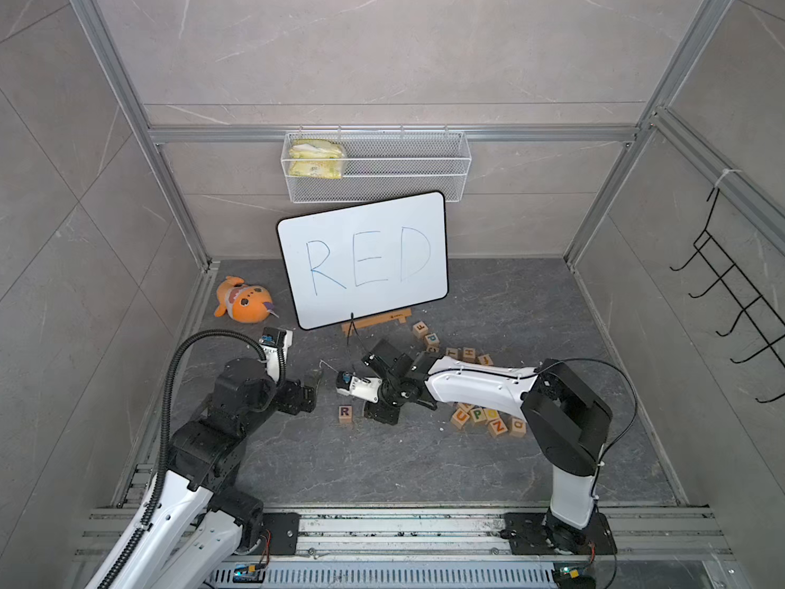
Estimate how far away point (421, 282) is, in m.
1.020
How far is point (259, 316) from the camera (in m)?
1.027
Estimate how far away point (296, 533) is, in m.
0.754
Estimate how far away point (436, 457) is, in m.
0.849
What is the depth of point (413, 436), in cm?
87.6
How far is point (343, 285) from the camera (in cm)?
98.1
